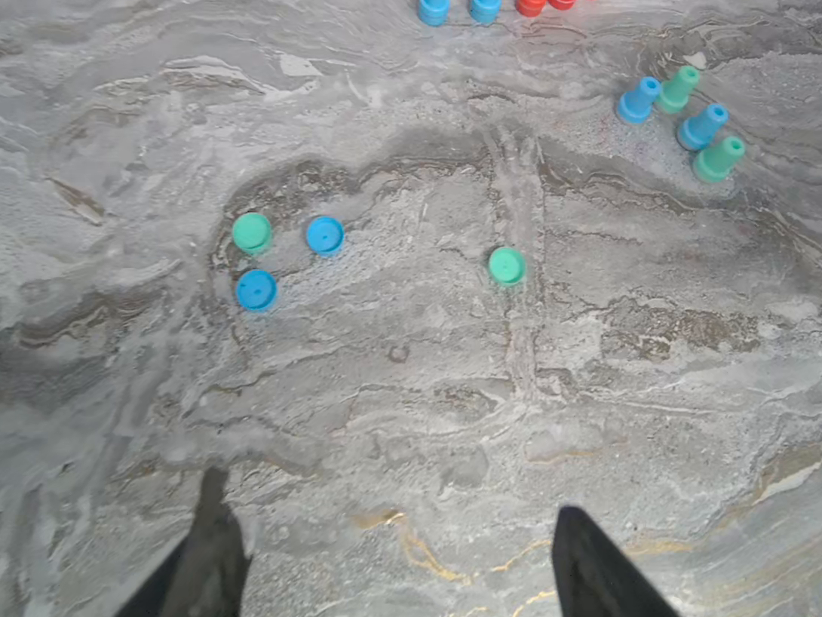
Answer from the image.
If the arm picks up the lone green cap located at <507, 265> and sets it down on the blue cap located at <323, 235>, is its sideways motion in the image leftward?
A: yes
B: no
A
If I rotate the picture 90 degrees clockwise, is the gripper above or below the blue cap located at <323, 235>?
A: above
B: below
B
